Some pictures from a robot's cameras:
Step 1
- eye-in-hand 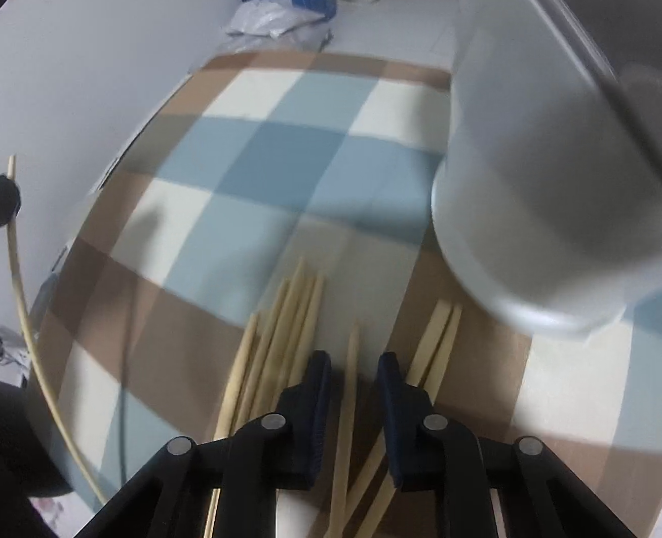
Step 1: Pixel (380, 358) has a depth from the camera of 0.117 m.
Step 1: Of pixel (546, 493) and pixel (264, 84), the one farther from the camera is pixel (264, 84).
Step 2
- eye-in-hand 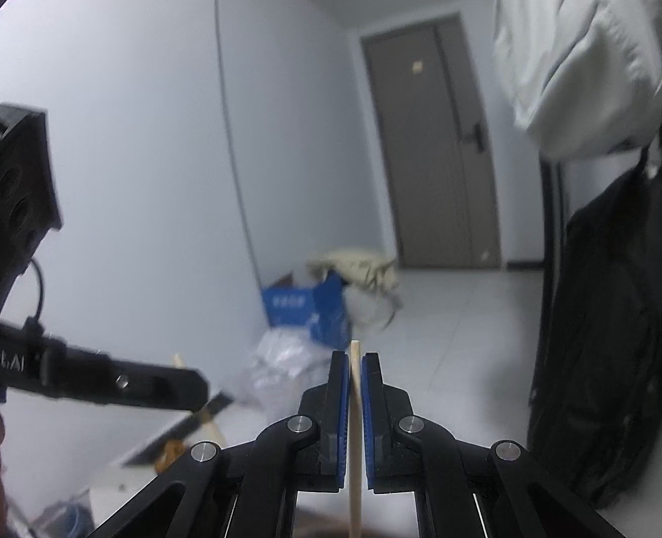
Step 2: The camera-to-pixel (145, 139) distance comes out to 0.908 m.
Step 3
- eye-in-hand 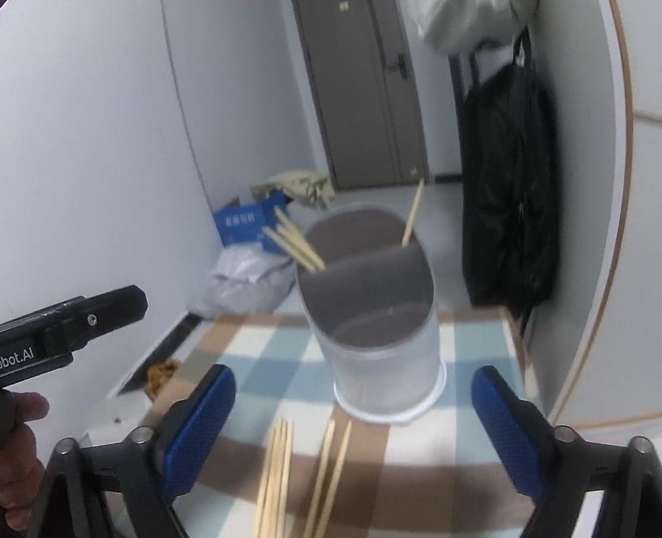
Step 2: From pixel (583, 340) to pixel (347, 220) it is 1.878 m.
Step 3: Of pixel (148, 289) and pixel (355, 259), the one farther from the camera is pixel (148, 289).
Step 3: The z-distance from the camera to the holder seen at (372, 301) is 0.275 m.
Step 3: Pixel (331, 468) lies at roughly 0.239 m from the camera.
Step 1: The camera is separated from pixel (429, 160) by 0.161 m.
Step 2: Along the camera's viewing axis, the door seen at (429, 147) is 2.151 m out.
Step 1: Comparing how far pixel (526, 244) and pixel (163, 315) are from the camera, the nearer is pixel (526, 244).
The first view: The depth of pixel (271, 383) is 0.129 m.
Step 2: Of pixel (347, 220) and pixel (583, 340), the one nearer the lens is pixel (583, 340).
